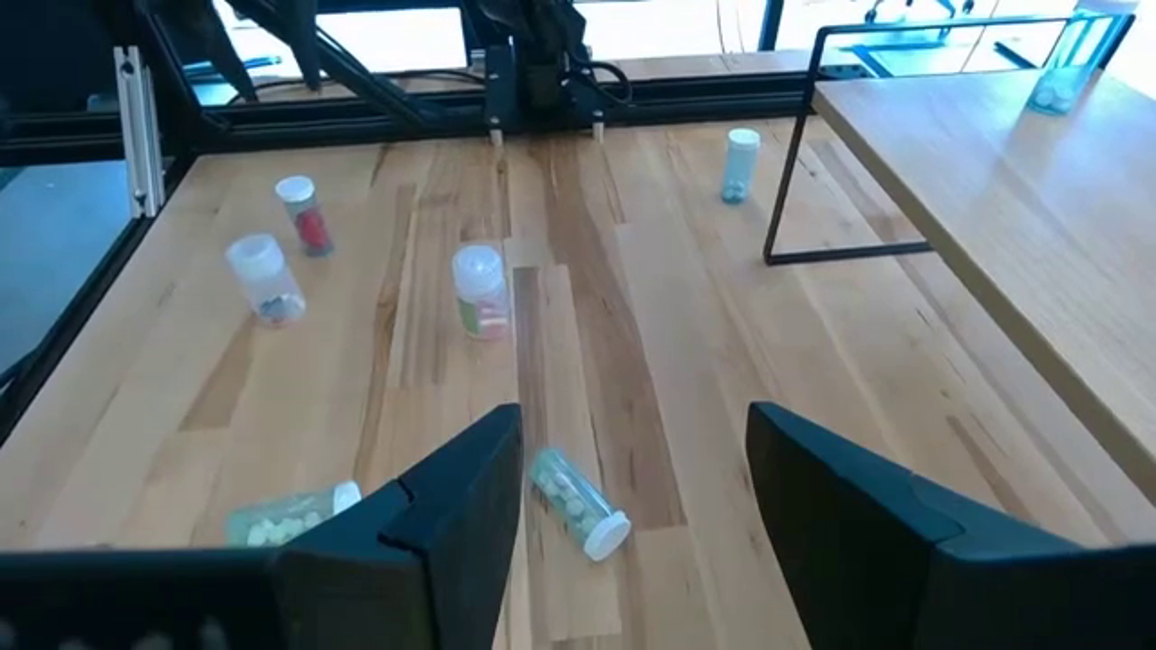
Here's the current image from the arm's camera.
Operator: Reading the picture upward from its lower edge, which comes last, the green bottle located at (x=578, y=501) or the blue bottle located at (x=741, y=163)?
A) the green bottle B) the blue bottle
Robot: B
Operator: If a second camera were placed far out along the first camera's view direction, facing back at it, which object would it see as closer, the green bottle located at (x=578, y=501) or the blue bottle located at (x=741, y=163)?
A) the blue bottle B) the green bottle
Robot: A
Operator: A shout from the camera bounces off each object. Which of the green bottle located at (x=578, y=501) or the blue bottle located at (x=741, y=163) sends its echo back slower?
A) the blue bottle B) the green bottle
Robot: A
